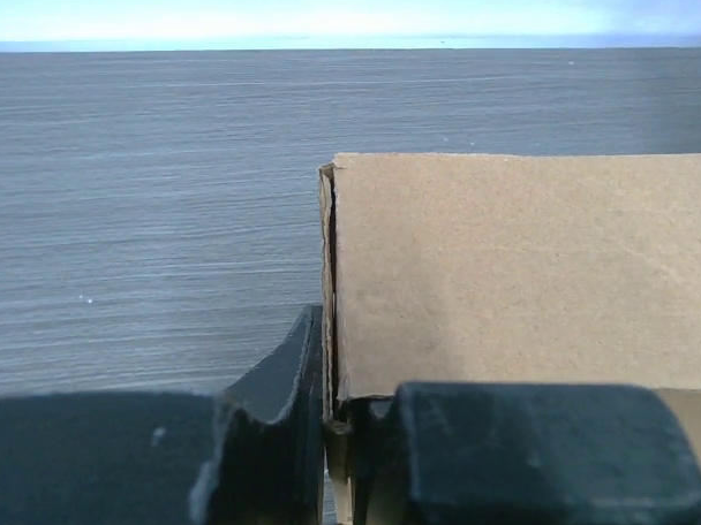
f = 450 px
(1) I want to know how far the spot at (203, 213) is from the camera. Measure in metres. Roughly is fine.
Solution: 0.31 m.
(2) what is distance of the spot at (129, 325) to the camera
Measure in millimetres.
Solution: 266 mm.
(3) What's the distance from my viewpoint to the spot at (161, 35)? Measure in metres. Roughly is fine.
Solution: 0.39 m.
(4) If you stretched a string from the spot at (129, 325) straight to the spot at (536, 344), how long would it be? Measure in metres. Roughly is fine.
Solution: 0.25 m.
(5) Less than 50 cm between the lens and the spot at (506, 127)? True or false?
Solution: True.
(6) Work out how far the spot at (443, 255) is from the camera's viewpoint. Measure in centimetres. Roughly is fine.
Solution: 9 cm.
